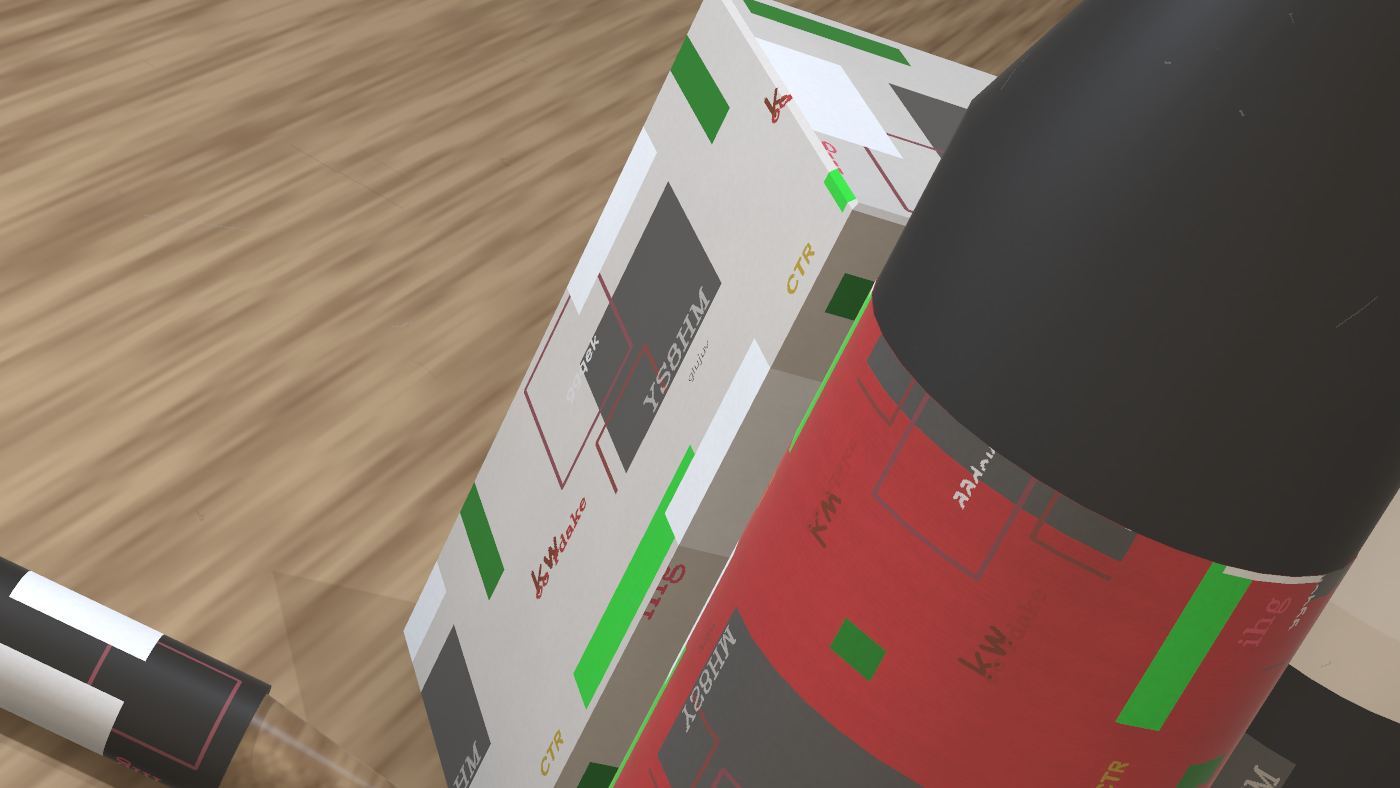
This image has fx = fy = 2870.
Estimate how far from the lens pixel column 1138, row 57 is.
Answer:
~28.4 centimeters
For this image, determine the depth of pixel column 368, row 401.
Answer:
~49.5 centimeters
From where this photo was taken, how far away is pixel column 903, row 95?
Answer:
~38.2 centimeters
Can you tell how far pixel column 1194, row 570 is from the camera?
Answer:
~29.0 centimeters
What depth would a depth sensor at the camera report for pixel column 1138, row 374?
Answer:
~28.2 centimeters
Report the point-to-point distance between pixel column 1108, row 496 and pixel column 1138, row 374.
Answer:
~1.3 centimeters
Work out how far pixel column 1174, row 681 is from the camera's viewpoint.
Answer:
~29.7 centimeters
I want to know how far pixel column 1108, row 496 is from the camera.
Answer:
~28.6 centimeters
